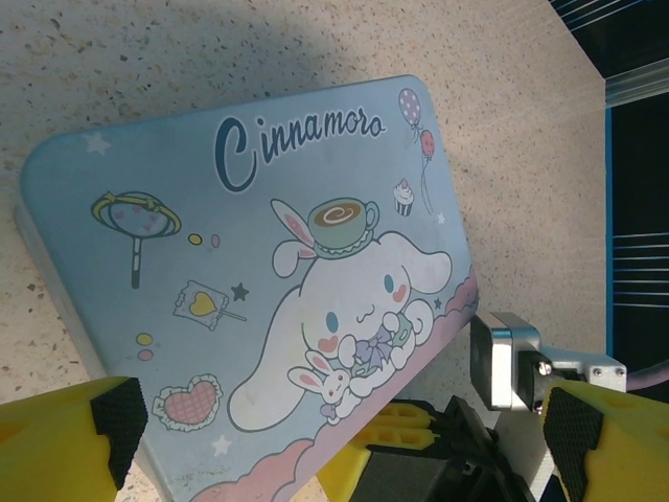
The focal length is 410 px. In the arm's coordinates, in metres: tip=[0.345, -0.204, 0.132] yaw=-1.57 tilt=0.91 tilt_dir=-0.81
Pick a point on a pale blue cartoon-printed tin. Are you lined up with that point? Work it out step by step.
Pale blue cartoon-printed tin: pixel (258, 258)
Where the gripper would land, going straight down: (239, 370)
Gap right in the picture ≈ 0.005 m
Gap up in the picture ≈ 0.036 m
Picture right, in the arm's axes = (cos(yaw), sin(yaw)) = (cos(-1.57), sin(-1.57)) = (0.001, -1.000)
Picture up, in the arm's axes = (-sin(yaw), cos(yaw)) = (1.000, 0.001)
Move = gap right × picture right + gap up × picture up = 0.005 × (0.001, -1.000) + 0.036 × (1.000, 0.001) = (0.036, -0.005) m
New position = tip + move = (0.345, -0.204) + (0.036, -0.005) = (0.381, -0.209) m
Length of the move = √(0.036² + (-0.005)²) = 0.036 m
Lined up (within 0.02 m)? 0.036 ≥ 0.02, so no
